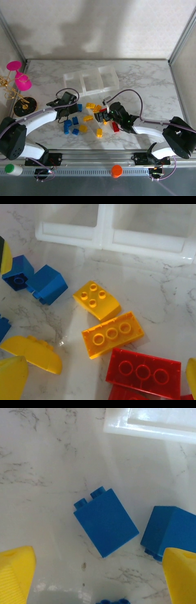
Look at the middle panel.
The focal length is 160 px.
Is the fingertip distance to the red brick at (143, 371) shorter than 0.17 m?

Yes.

